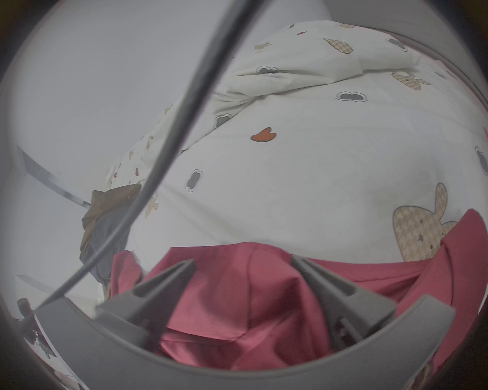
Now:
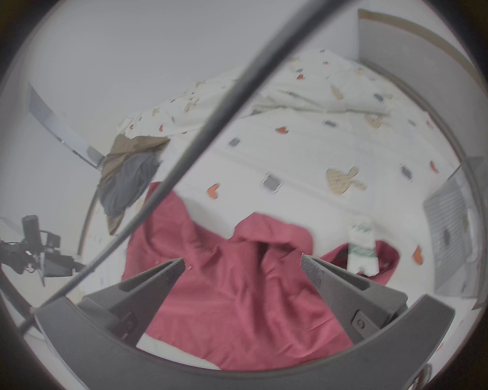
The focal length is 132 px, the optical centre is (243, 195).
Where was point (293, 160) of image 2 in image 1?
[303, 206]
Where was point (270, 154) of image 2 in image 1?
[247, 197]
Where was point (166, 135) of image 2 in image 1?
[139, 181]
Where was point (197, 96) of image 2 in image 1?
[157, 125]
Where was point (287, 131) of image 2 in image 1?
[273, 135]
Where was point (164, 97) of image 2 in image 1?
[140, 135]
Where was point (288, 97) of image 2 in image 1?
[261, 78]
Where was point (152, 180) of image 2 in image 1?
[126, 244]
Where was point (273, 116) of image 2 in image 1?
[247, 116]
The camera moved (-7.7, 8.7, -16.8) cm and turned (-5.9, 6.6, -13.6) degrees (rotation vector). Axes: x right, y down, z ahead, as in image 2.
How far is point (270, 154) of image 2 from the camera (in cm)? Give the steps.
Match in image 1: (247, 197)
Lens distortion: small
Without the rotation = (247, 197) rotated by (5.9, -6.6, 13.6) degrees = (233, 183)
Shift in x = 233 − 270 = -37 px
Pixels from centre = 233 − 243 = -10 px
Depth = (focal length × move right − pixels from centre × move ahead) / shift = (132 × (-7.7) − (-10) × (-16.8)) / (-37) = (-1016.4 − 168) / (-37) = -1184.4 / (-37) = 32.0 cm
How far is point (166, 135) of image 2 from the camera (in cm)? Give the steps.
Match in image 1: (139, 181)
Lens distortion: too large to triangulate
Depth ≈ 59.4 cm
